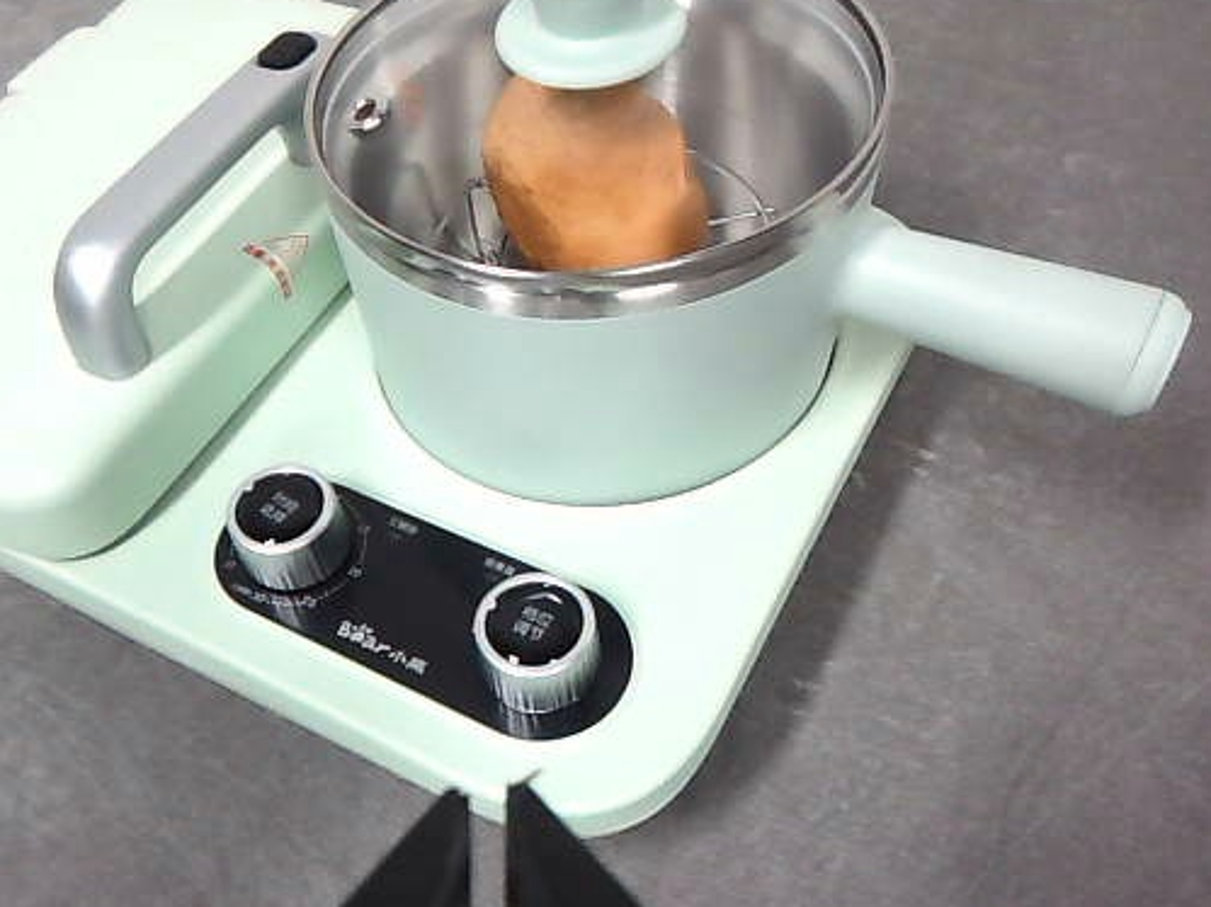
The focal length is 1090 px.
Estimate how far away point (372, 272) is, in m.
0.292
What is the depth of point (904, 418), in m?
0.405
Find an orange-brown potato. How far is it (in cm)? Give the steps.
Location: (590, 175)
Edge pixels: (486, 174), (692, 174)
Size in the image = 692 - 486 = 206 px
Physical size ~ 5.9 cm
Depth = focal length * physical size / size in the image = 1090 * 5.9 / 206 = 31.2 cm
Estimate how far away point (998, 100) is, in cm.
49.7
